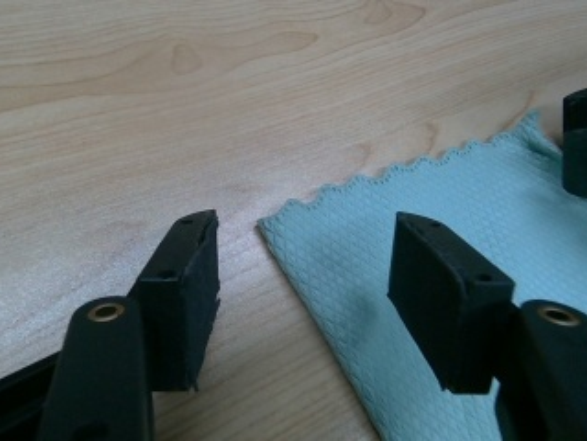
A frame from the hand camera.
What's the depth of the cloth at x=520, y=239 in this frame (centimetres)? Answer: 14.4 centimetres.
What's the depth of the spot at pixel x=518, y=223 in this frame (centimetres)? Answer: 14.8 centimetres.
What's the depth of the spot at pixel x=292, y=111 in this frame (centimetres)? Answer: 14.5 centimetres.
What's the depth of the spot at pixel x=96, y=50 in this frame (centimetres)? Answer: 13.4 centimetres.
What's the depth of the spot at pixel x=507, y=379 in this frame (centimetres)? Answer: 6.8 centimetres.
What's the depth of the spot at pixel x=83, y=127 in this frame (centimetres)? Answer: 11.9 centimetres.
